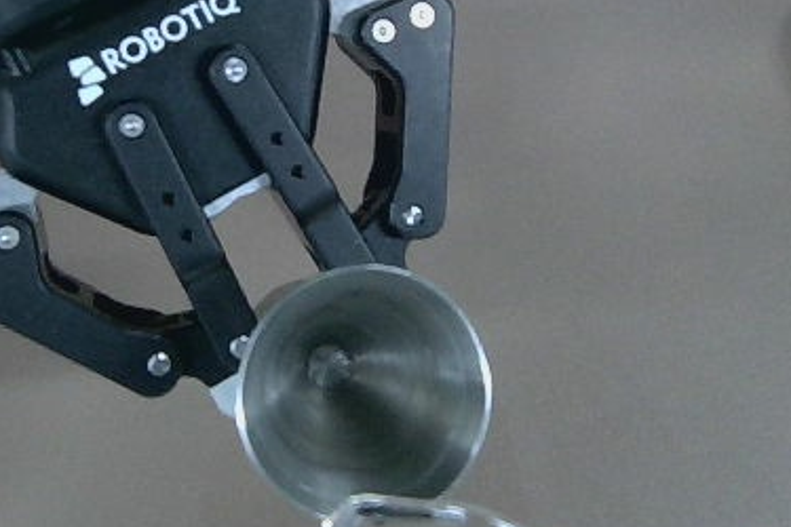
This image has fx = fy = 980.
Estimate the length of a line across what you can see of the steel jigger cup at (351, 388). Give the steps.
Real size ≈ 4.8 cm
Edges: (235, 408), (487, 365)
Size in the image = √((487 − 235)² + (408 − 365)²) = 256 px
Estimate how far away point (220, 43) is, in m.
0.218
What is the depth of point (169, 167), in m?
0.215
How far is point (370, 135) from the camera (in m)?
0.426
